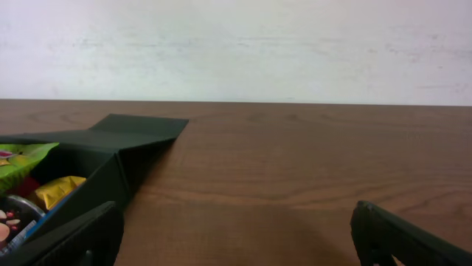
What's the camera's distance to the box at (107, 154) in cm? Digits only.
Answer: 29.1
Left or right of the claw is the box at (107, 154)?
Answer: left
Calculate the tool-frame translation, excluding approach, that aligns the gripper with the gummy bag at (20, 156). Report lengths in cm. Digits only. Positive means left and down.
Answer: 23.3, 6.0
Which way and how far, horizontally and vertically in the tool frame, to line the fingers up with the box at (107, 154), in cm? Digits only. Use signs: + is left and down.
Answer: 15.6, 7.4
